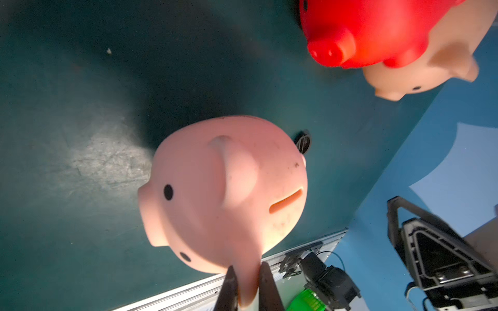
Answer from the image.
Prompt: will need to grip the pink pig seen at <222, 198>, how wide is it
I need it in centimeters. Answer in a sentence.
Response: A gripper closing on the pink pig seen at <222, 198> needs an opening of about 9.5 centimeters.

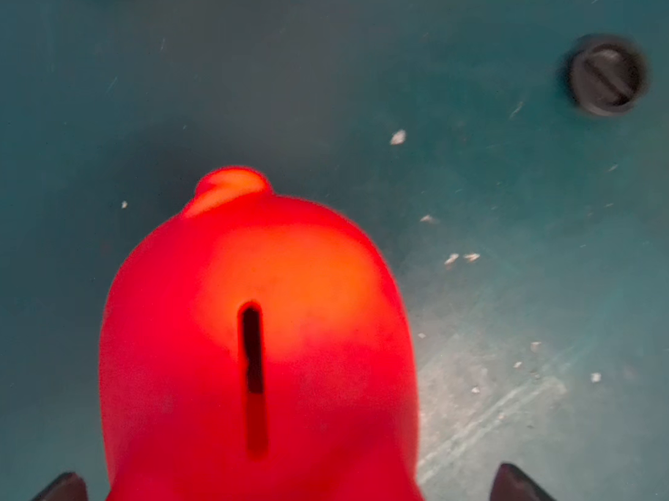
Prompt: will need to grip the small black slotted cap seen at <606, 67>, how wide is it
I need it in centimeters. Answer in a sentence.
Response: A gripper closing on the small black slotted cap seen at <606, 67> needs an opening of about 3.7 centimeters.

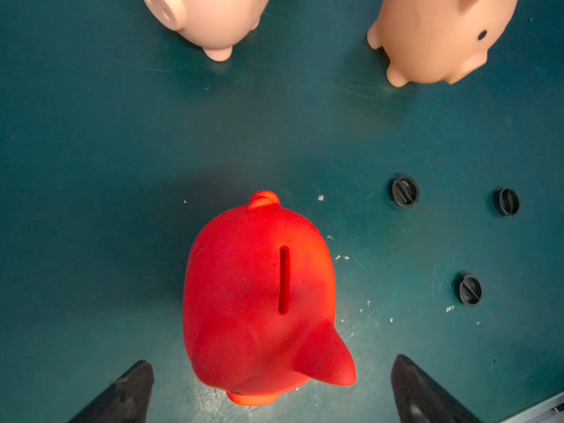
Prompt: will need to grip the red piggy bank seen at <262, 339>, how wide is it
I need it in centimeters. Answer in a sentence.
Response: A gripper closing on the red piggy bank seen at <262, 339> needs an opening of about 8.5 centimeters.

